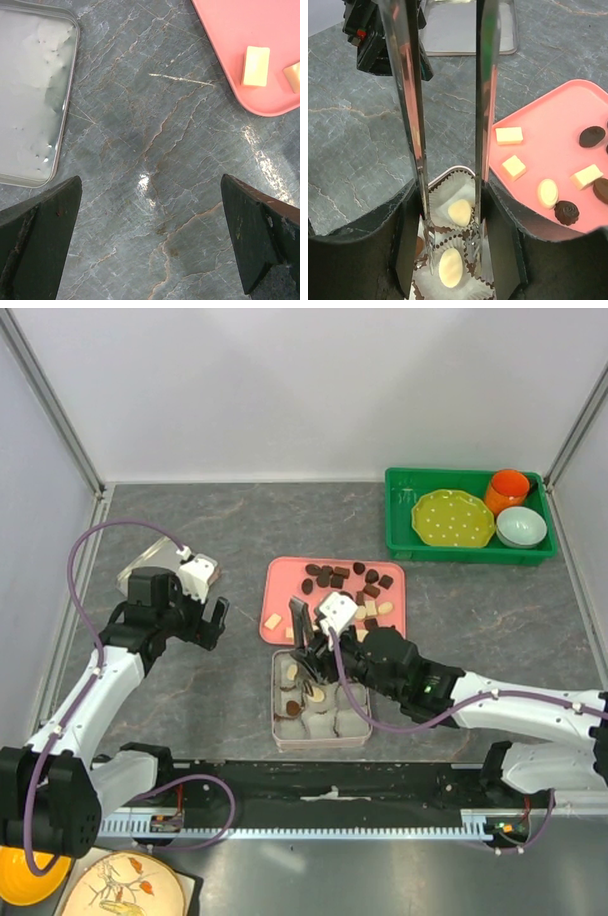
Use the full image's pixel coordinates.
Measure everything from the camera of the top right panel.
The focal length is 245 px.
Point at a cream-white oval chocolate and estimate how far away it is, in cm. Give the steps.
Position in the image: (451, 267)
Edge pixels: (439, 266), (462, 268)
Size in pixels = √((462 − 439)² + (268 − 266)²) = 23 px
Real size ≈ 2.5 cm
Distance = focal length × real size / size in pixels = 245 × 2.5 / 23 = 26.6 cm
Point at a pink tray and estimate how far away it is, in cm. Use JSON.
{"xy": [550, 124], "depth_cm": 36.2}
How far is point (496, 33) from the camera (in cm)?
6.3
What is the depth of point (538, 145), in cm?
34.8
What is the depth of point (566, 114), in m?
0.369
